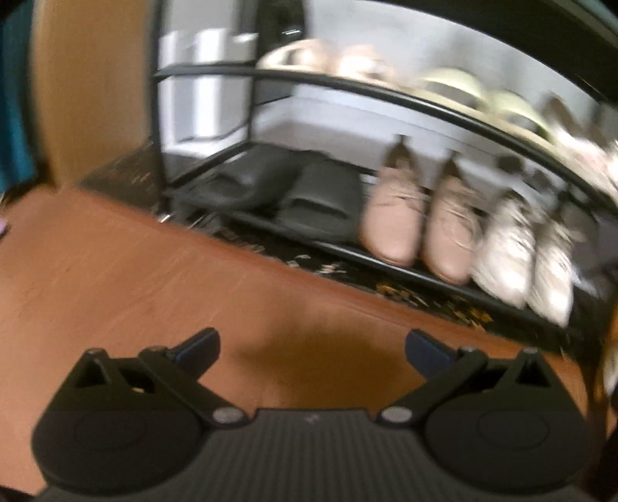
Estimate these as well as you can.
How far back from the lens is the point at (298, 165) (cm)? 44.7 cm or so.
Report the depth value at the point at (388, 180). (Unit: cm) Depth: 40.4 cm.
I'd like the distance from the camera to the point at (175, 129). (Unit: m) The depth is 0.708 m.
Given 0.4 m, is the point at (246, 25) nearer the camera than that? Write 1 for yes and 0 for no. 0
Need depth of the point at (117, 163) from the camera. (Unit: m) Maybe 0.608 m.
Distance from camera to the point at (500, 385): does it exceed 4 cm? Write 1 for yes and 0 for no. 1
